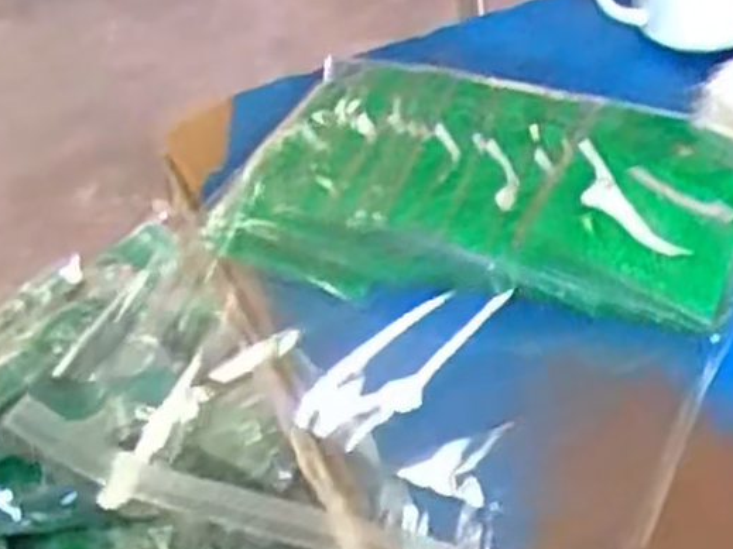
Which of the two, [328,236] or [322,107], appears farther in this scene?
[322,107]

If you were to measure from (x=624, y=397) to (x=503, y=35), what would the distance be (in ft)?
1.061

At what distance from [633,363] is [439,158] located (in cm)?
15.9

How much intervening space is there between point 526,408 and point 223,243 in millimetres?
202

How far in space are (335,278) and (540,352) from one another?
0.402 feet

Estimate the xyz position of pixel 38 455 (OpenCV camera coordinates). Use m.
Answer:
(-0.364, 0.200, 1.382)

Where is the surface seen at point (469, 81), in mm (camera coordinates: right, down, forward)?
(61, -114, 659)

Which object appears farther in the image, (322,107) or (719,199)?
(322,107)

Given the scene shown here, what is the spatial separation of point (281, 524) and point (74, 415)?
36.38 inches

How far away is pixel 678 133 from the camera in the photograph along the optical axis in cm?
62.1

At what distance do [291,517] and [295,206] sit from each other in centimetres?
17.9

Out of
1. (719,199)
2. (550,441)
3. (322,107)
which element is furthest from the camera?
(322,107)

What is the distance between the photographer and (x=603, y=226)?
576 mm

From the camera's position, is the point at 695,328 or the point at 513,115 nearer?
the point at 695,328

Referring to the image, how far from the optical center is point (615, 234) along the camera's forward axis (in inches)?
22.53

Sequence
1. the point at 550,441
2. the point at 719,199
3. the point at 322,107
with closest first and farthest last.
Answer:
the point at 550,441
the point at 719,199
the point at 322,107

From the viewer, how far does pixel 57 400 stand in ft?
4.608

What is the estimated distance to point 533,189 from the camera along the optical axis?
0.596 metres

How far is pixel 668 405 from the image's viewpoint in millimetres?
522

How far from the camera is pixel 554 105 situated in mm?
646

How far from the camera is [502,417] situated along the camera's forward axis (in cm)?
56.0

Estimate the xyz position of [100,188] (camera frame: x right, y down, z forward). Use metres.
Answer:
(-0.481, -0.163, 2.165)

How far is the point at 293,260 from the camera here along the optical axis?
62.9 cm
